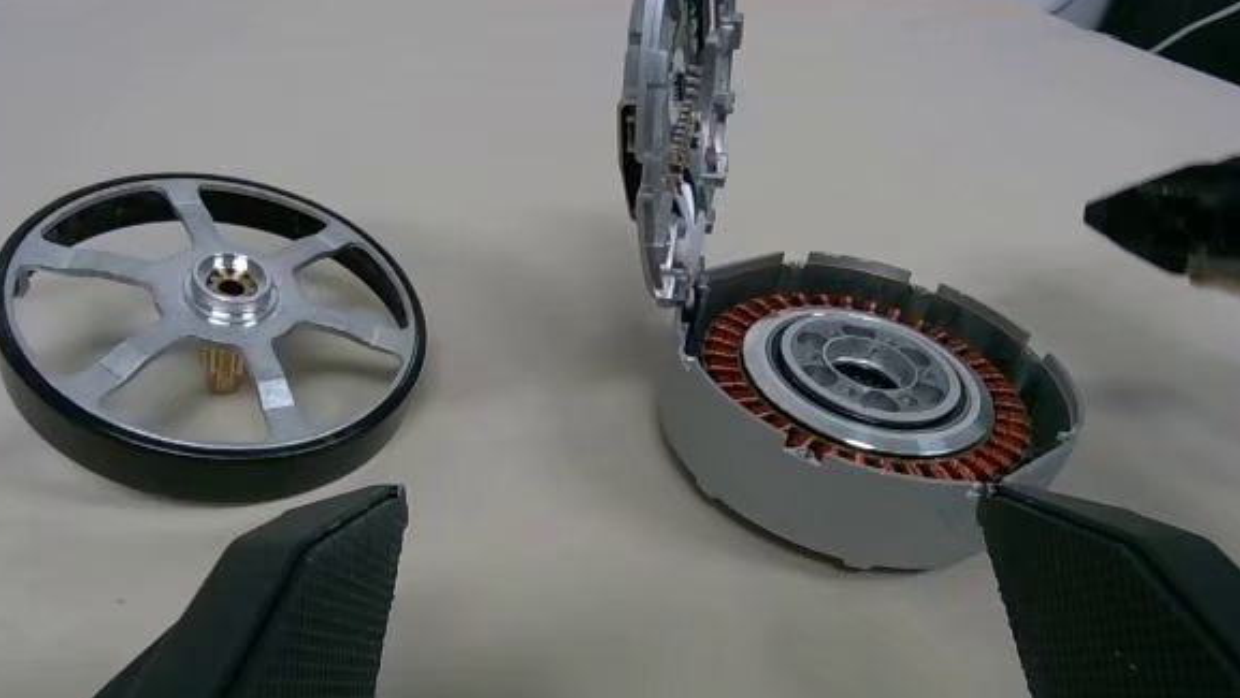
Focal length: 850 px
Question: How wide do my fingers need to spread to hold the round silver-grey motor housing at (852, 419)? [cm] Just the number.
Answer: 8.4

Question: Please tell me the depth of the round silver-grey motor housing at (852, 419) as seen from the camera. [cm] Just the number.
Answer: 18.0

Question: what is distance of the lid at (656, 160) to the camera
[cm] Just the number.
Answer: 14.5

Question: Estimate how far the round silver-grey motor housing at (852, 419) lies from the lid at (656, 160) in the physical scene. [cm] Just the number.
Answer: 7.0

